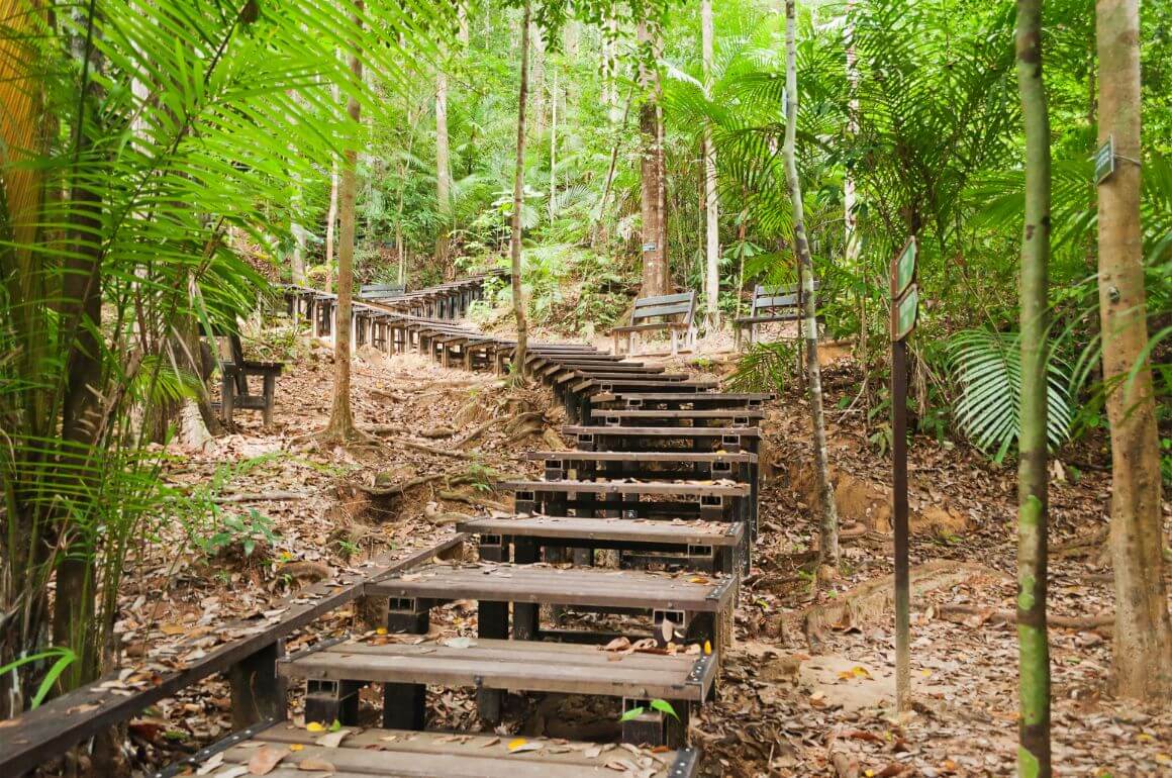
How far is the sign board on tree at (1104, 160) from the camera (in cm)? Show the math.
Edge pixels: (1110, 135), (1096, 184)
True size ~ 17.2 cm
Size in pixels = sqrt((1110 - 1096)**2 + (184 - 135)**2) = 51 px
Focal length ~ 800 px
Depth = focal length * true size / size in pixels = 800 * 17.2 / 51 = 269.8 cm
